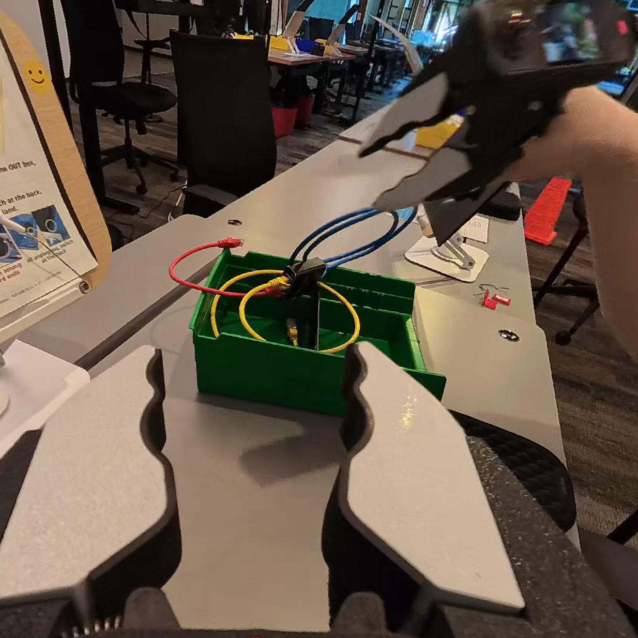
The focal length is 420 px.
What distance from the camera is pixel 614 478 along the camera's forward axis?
5.204 ft

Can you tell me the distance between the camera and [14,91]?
1.125ft

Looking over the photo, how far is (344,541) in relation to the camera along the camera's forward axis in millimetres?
68

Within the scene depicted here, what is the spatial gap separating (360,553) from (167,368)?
1.621ft

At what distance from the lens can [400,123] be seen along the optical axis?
1.259 ft

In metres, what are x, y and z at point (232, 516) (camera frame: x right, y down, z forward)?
(-0.084, 0.189, 0.367)

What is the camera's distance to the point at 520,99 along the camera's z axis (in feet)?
1.037

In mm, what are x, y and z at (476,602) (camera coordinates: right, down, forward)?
(23, 41, 59)

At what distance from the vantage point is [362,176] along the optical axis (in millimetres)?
1566

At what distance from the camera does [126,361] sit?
10.7cm

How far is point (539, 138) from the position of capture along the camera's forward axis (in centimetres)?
34.5

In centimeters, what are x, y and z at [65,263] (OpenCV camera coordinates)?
(-24.3, -5.1, 37.6)

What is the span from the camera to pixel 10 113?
0.338 metres
